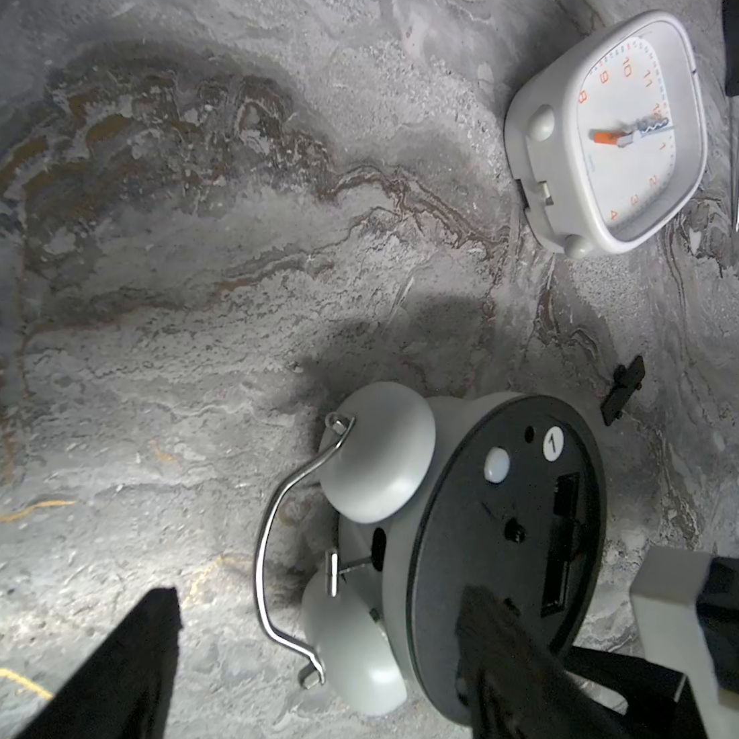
<question>how much do we shift the wrist sideways to center the fingers on the alarm
Roughly is fine.</question>
<answer>13 centimetres right</answer>
<question>How far forward of the tool tip is the alarm, along the tool axis? Roughly is fine.</question>
<answer>17 centimetres</answer>
<question>In the camera on the hand, the alarm is how much up or down from the gripper center line? Roughly is fine.</question>
<answer>8 centimetres up</answer>
